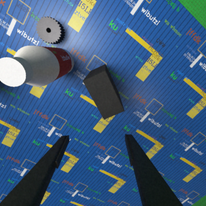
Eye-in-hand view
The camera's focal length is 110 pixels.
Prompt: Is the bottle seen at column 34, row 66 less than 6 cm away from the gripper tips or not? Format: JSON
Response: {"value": false}

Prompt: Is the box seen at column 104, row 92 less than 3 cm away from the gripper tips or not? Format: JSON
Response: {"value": false}

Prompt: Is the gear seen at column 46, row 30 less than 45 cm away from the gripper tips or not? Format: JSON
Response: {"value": true}

